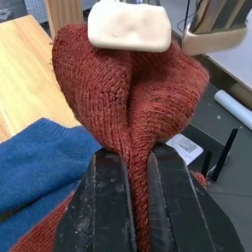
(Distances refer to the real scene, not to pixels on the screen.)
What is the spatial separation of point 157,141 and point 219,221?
3.1 cm

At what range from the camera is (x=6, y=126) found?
13.26 inches

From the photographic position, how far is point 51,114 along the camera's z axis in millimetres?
350

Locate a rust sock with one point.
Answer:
[127,97]

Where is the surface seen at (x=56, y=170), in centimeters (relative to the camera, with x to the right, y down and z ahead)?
(-5.9, 3.8, 28.2)

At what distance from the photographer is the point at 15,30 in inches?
18.33

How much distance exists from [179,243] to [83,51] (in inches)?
2.38

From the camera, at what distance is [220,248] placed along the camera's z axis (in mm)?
62

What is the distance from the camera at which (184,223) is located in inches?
2.56

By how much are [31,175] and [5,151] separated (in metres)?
0.046

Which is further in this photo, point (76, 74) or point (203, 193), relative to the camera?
point (76, 74)

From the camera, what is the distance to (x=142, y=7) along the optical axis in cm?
9.1

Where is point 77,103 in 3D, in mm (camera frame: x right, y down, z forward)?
(-14, -6, 97)

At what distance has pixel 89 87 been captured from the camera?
0.309 feet

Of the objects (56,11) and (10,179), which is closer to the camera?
(10,179)

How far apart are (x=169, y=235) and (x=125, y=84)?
45 millimetres

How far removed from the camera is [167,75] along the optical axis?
10.4cm
